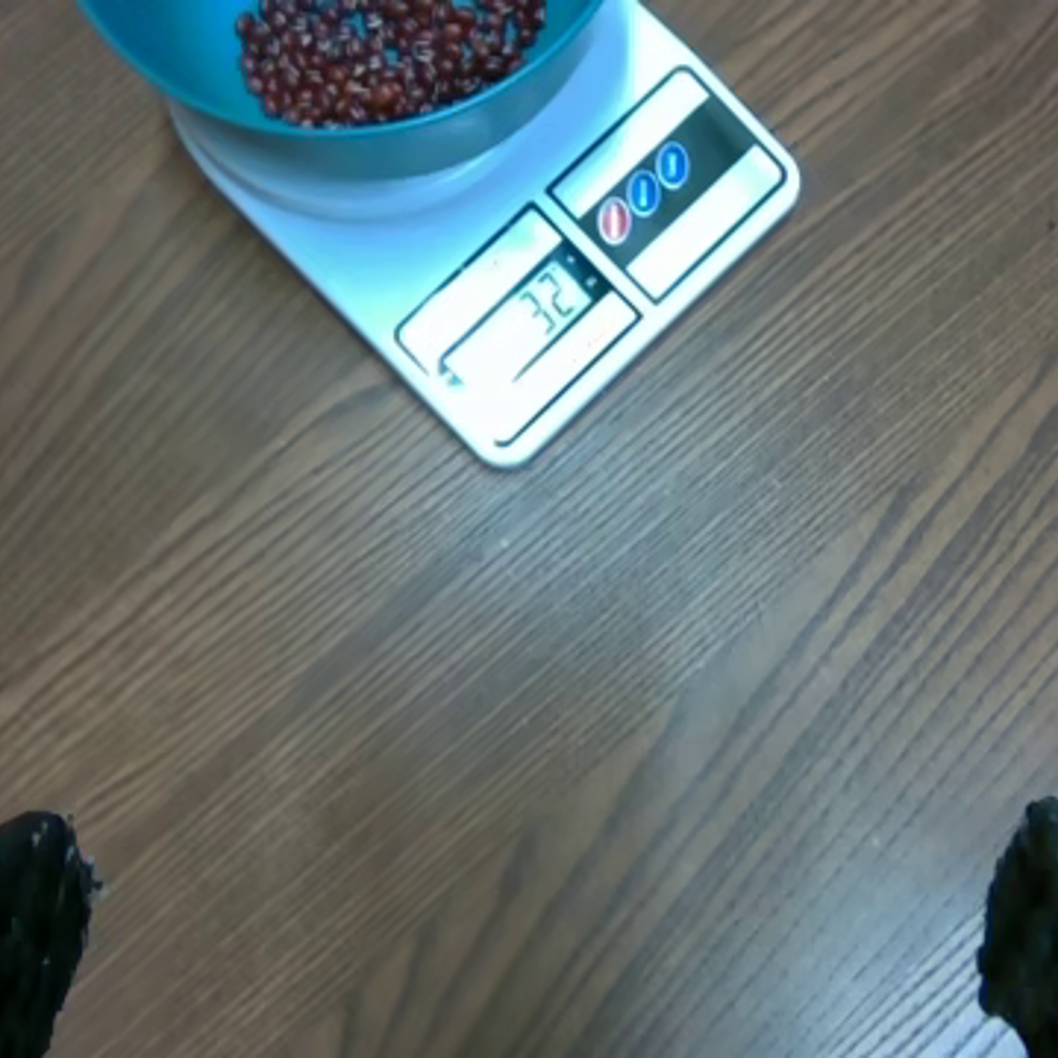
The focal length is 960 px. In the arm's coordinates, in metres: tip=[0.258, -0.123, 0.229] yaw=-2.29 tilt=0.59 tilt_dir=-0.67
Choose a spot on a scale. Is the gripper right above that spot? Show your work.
Scale: pixel (509, 265)
Spot straight below the gripper: (568, 723)
Gap right in the picture ≈ -0.020 m
Gap up in the picture ≈ 0.155 m
Picture right, in the arm's axes = (cos(yaw), sin(yaw)) = (cos(-2.29), sin(-2.29)) = (-0.659, -0.752)
Picture up, in the arm's axes = (-sin(yaw), cos(yaw)) = (0.752, -0.659)
Move = gap right × picture right + gap up × picture up = -0.020 × (-0.659, -0.752) + 0.155 × (0.752, -0.659) = (0.130, -0.087) m
New position = tip + move = (0.258, -0.123) + (0.130, -0.087) = (0.388, -0.210) m
Length of the move = √(0.130² + (-0.087)²) = 0.156 m
Lined up (within 0.02 m)? 0.156 ≥ 0.02, so no
